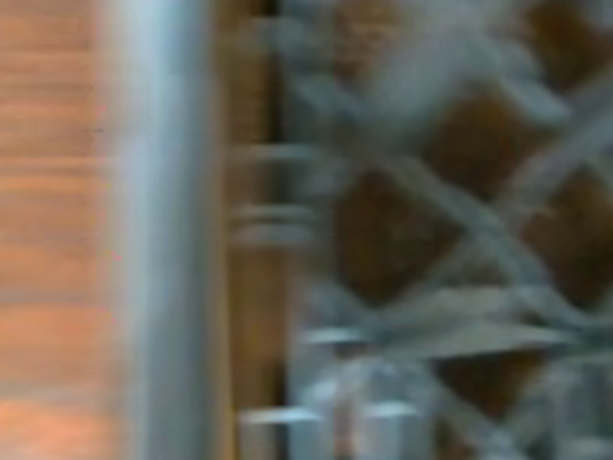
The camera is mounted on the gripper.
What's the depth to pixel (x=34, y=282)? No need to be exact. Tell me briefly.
Close to 9 inches.
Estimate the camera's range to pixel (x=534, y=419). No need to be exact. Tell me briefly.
About 9 inches.
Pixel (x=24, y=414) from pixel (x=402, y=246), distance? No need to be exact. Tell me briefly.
roughly 4 inches
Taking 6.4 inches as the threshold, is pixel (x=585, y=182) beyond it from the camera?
Yep.
